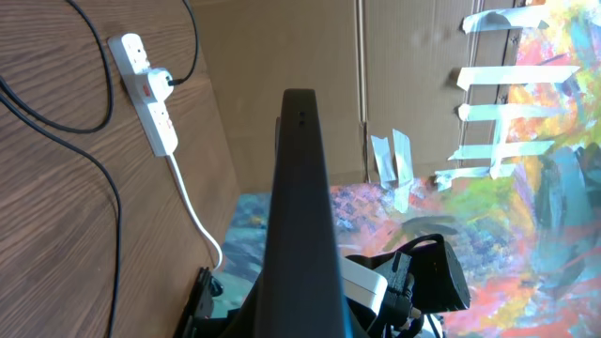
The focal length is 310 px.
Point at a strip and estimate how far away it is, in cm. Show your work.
Position in the image: (510, 74)
Endpoints: (457, 79), (578, 69)
Size in the image = √((578 − 457)² + (79 − 69)²) = 121 px
Actual size ≈ 34.2 cm
Distance = focal length × actual size ÷ size in the image = 310 × 34.2 ÷ 121 = 87.6 cm
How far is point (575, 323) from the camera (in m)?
1.377
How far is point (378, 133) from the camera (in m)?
0.974
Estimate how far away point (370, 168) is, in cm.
103.5
